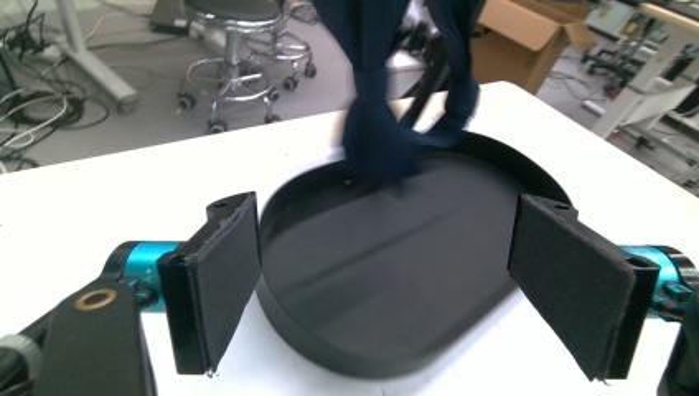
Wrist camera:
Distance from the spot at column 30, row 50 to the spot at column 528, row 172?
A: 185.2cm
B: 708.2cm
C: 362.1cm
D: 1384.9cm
A
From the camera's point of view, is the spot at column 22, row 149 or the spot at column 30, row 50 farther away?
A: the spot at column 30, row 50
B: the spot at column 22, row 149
A
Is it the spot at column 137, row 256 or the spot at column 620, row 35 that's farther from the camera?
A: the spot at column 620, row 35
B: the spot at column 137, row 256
A
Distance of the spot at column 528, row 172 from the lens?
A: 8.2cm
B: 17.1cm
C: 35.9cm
C
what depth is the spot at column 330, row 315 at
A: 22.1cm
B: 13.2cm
A
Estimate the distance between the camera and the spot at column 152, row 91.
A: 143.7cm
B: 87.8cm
A
